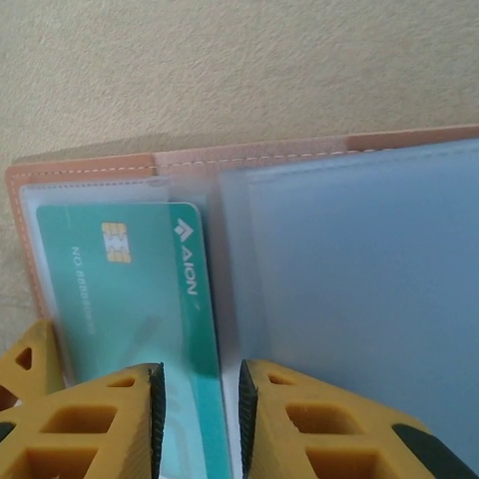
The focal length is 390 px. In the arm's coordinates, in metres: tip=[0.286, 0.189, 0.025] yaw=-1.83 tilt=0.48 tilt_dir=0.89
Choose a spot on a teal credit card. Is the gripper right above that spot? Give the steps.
Teal credit card: at (133, 289)
Spot straight below the gripper: (216, 362)
Gap right in the image ≈ -0.023 m
Gap up in the image ≈ 0.017 m
Image right, in the arm's axes = (cos(yaw), sin(yaw)) = (cos(-1.83), sin(-1.83)) = (-0.256, -0.967)
Image up, in the arm's axes = (-sin(yaw), cos(yaw)) = (0.967, -0.256)
Move = gap right × image right + gap up × image up = -0.023 × (-0.256, -0.967) + 0.017 × (0.967, -0.256) = (0.022, 0.018) m
Target = tip + move = (0.286, 0.189) + (0.022, 0.018) = (0.308, 0.207) m
Length of the move = √(0.022² + 0.018²) = 0.028 m
Lined up (within 0.02 m)? 0.028 ≥ 0.02, so no
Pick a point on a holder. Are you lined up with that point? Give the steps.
Holder: at (84, 165)
Spot straight below the gripper: (216, 362)
Gap right in the image ≈ -0.043 m
Gap up in the image ≈ 0.048 m
Image right, in the arm's axes = (cos(yaw), sin(yaw)) = (cos(-1.83), sin(-1.83)) = (-0.256, -0.967)
Image up, in the arm's axes = (-sin(yaw), cos(yaw)) = (0.967, -0.256)
Move = gap right × image right + gap up × image up = -0.043 × (-0.256, -0.967) + 0.048 × (0.967, -0.256) = (0.057, 0.029) m
Target = tip + move = (0.286, 0.189) + (0.057, 0.029) = (0.343, 0.218) m
Length of the move = √(0.057² + 0.029²) = 0.064 m
Lined up (within 0.02 m)? 0.064 ≥ 0.02, so no
